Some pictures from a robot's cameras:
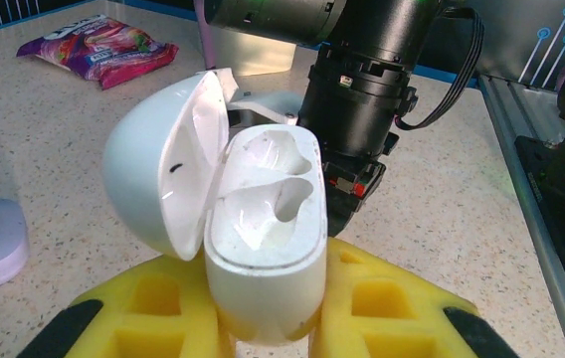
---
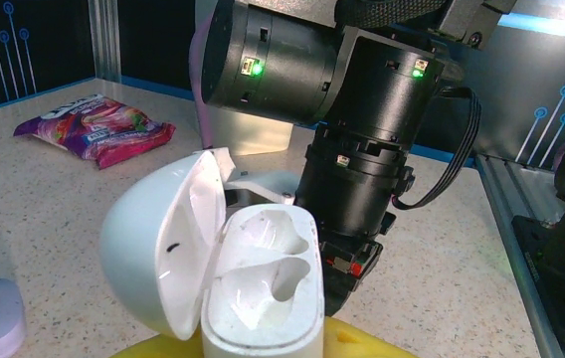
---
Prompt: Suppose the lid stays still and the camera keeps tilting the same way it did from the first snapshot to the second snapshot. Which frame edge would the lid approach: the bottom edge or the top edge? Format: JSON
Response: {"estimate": "the bottom edge"}

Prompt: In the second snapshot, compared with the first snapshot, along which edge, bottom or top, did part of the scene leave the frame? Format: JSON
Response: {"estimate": "bottom"}

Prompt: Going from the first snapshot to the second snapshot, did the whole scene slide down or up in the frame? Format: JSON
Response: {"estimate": "down"}

